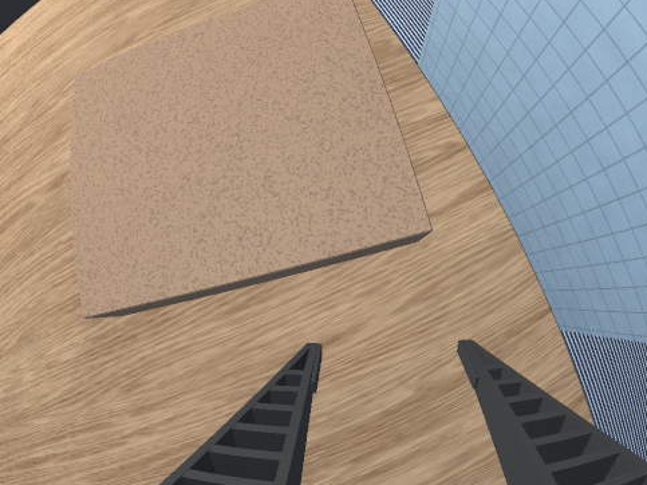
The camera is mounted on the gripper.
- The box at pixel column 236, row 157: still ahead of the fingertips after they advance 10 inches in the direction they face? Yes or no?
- no
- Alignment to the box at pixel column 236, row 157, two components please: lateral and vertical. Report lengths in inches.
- left: 3.2 inches; up: 2.1 inches
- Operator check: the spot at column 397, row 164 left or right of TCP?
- right
